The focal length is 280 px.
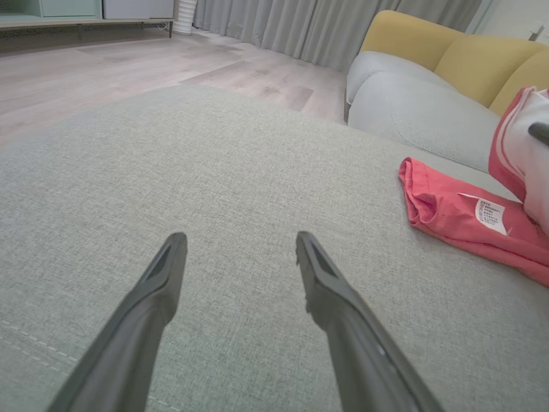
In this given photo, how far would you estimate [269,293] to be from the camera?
0.565ft

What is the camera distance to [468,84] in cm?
177.0

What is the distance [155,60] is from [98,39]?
23.28 inches

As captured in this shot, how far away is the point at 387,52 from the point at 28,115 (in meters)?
2.656

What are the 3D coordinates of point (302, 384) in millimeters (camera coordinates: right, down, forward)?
(14, 92, 141)

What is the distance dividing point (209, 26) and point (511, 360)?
4139 millimetres

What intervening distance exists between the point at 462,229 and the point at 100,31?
2.867 metres

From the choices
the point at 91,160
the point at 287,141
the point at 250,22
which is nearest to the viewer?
the point at 91,160

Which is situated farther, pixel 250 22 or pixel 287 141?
pixel 250 22

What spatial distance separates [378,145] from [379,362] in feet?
1.263

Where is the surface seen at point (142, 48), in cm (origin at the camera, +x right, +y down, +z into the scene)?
(-98.8, -118.7, 203.2)

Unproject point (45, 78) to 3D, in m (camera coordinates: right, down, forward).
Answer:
(-1.066, -0.602, 1.188)

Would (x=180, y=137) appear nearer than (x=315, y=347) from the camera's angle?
No

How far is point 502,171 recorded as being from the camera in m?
0.281

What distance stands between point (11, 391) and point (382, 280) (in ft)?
0.711

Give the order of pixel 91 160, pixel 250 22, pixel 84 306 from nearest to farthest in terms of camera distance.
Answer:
pixel 84 306, pixel 91 160, pixel 250 22

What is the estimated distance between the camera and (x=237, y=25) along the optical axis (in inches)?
134.39

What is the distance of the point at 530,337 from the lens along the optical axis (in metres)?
0.200

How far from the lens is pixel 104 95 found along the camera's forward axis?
1.200 meters

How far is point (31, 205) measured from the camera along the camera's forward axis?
0.172 meters

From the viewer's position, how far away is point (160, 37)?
2528 mm

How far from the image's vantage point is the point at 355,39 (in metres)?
3.229

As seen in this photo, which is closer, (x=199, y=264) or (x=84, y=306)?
(x=84, y=306)
